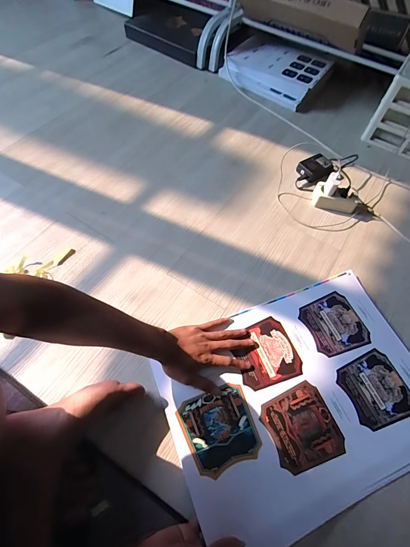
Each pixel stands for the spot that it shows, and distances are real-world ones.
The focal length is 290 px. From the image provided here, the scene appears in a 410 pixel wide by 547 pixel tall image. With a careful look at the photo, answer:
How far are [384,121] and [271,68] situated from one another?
42.6 cm

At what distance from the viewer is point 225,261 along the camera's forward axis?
68.8 cm

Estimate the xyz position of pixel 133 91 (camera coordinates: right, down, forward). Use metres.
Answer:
(-0.260, -0.659, 1.056)

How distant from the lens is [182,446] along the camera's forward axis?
0.478 metres

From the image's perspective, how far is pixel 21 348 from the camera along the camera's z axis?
1.867ft

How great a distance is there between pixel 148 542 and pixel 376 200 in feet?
2.972

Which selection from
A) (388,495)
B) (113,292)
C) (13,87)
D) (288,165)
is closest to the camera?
(388,495)

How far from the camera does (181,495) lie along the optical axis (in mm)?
456

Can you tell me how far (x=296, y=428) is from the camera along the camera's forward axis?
20.09 inches

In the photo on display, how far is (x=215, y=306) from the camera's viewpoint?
2.070ft

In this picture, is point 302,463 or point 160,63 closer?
point 302,463

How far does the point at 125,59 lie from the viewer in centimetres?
112.6

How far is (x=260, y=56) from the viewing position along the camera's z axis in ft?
3.438

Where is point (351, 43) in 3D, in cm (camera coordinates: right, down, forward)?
(47.0, -73.8, 93.1)

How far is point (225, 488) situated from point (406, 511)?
29.8 centimetres

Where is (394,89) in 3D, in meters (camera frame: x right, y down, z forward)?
(0.540, -0.524, 0.825)

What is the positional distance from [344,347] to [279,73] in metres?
0.954

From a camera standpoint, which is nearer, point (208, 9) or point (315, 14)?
point (315, 14)

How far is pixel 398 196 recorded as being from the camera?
2.748 ft

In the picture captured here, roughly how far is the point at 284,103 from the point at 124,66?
610mm

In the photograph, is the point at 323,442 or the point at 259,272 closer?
the point at 323,442

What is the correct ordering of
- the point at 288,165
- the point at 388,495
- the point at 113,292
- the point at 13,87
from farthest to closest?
the point at 13,87, the point at 288,165, the point at 113,292, the point at 388,495

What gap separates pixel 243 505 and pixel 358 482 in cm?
19.7
